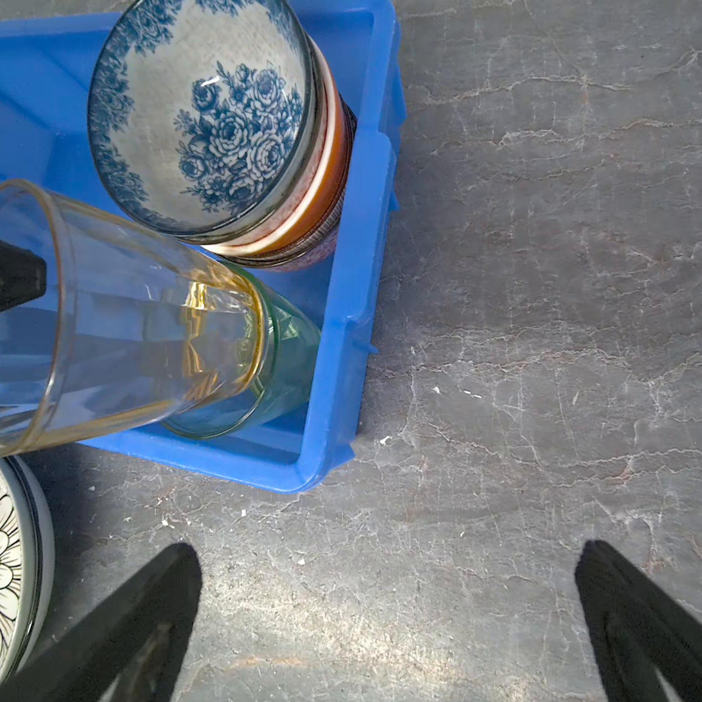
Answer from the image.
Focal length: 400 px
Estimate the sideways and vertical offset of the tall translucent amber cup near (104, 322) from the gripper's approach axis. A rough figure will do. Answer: left 86 millimetres; up 37 millimetres
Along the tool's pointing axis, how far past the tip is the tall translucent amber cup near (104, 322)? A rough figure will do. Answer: roughly 52 millimetres
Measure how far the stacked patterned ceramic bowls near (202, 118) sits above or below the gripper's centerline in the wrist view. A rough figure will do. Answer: up 91 millimetres
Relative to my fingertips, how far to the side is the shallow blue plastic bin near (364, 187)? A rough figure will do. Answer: left 9 millimetres
